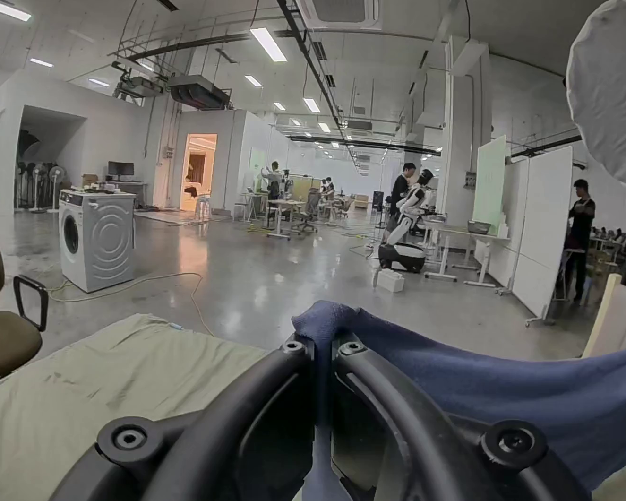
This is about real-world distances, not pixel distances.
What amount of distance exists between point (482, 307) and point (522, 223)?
1.210 metres

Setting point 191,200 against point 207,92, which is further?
point 191,200

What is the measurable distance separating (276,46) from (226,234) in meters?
3.521

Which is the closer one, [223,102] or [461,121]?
[461,121]

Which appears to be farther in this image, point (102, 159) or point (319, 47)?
point (319, 47)

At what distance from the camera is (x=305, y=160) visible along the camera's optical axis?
671.6cm

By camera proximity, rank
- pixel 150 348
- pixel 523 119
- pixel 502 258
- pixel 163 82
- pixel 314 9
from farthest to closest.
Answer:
pixel 163 82, pixel 523 119, pixel 502 258, pixel 314 9, pixel 150 348

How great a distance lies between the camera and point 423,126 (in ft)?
20.435

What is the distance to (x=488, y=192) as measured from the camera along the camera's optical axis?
3388 millimetres

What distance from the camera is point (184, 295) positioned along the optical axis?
228.6cm

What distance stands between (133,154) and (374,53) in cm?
698.3

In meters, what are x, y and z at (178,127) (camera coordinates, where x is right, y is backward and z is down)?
(-3.807, -6.380, -3.301)

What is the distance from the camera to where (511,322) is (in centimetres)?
212.4

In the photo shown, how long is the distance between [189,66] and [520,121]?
8.579m

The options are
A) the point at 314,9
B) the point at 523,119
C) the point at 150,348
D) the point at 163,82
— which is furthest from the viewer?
the point at 163,82

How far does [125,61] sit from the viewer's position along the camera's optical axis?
404.2cm

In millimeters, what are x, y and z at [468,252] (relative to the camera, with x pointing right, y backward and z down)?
(2746, -4253, 107)

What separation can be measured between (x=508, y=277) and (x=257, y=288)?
10.255 ft

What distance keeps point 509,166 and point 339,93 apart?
5672 mm

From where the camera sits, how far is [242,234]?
16.948ft

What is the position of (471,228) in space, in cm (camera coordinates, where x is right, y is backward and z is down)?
(216.9, -326.1, -25.3)

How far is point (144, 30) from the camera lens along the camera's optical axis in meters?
4.518

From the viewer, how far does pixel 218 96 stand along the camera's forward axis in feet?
19.179
